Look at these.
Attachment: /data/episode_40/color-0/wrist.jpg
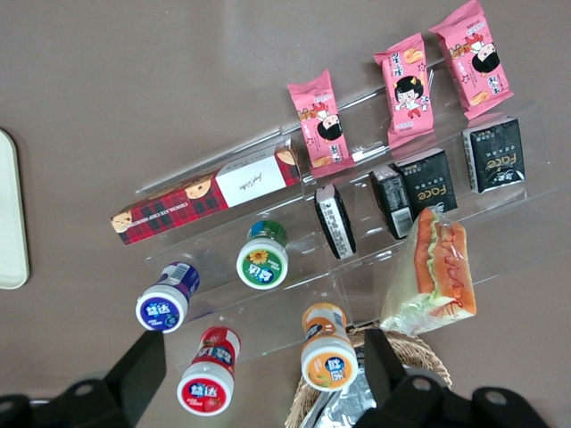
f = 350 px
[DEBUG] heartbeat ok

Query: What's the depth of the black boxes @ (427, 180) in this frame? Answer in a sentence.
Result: From the lens, the black boxes @ (427, 180) are about 15.1 in away.
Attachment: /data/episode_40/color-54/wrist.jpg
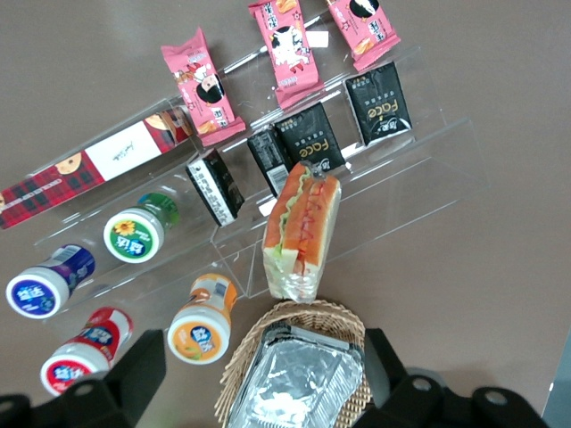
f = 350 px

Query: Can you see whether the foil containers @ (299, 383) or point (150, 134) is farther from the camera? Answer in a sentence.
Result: Between point (150, 134) and the foil containers @ (299, 383), the one that lies farther from the camera is the foil containers @ (299, 383).
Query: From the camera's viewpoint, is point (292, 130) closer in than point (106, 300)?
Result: yes
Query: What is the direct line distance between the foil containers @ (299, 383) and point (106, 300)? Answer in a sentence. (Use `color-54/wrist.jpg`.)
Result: Taking depth into account, the foil containers @ (299, 383) and point (106, 300) are 13.1 in apart.
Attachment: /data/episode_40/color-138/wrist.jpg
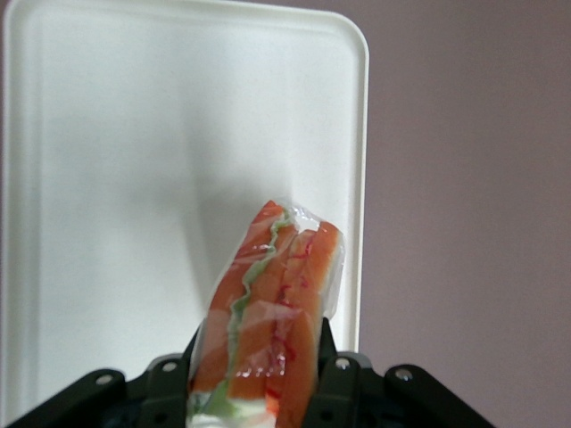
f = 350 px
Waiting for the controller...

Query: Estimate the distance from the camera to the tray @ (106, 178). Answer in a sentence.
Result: The tray @ (106, 178) has a depth from the camera of 10.3 in.
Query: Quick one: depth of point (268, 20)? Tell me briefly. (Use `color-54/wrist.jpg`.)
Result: Point (268, 20) appears at a camera distance of 14.6 in.
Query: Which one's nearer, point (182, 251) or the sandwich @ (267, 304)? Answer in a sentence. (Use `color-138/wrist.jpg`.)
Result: Looking at point (182, 251) and the sandwich @ (267, 304), what sits nearer the lens is the sandwich @ (267, 304).
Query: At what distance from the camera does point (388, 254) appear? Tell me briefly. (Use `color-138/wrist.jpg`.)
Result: Point (388, 254) is at a depth of 11.7 in.
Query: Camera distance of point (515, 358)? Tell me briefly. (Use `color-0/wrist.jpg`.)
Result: The scene depth at point (515, 358) is 23.3 in.
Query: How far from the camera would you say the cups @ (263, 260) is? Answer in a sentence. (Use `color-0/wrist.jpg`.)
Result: Judging by eye, the cups @ (263, 260) are 14.3 in from the camera.
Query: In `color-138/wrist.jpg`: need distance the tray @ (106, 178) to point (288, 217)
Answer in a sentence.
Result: As the crow flies, the tray @ (106, 178) to point (288, 217) is 6.2 in.
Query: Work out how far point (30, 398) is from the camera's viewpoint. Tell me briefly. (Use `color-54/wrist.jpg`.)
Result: The scene depth at point (30, 398) is 24.4 in.
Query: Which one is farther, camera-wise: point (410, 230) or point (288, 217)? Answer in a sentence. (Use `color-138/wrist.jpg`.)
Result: Comparing point (288, 217) and point (410, 230), the more distant object is point (410, 230).
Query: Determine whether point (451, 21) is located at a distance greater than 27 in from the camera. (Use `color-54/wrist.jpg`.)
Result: no
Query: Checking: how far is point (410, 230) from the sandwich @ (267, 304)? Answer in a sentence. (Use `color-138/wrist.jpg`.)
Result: The 3D distance between point (410, 230) and the sandwich @ (267, 304) comes to 7.8 in.
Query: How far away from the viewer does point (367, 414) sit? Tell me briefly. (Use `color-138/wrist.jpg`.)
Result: From the lens, point (367, 414) is about 3.7 in away.
